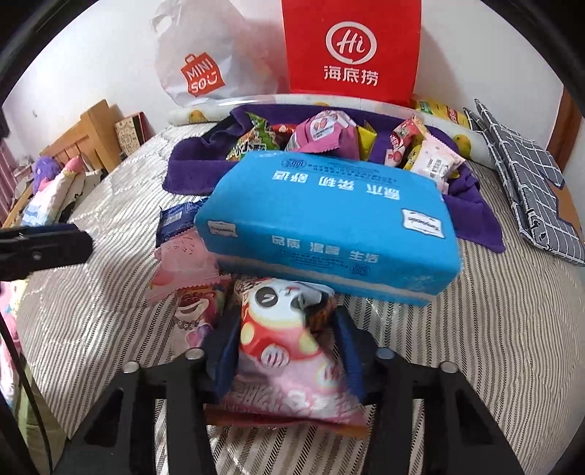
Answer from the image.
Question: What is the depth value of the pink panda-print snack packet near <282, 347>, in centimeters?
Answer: Roughly 8.2 cm from the viewpoint.

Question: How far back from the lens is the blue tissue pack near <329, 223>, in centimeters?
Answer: It's 11.0 cm away.

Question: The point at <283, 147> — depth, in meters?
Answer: 0.235 m or so.

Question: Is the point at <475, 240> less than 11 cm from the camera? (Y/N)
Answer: N

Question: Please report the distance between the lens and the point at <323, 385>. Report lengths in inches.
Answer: The point at <323, 385> sits about 2.9 in away.

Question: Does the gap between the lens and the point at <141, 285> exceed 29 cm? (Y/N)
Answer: N

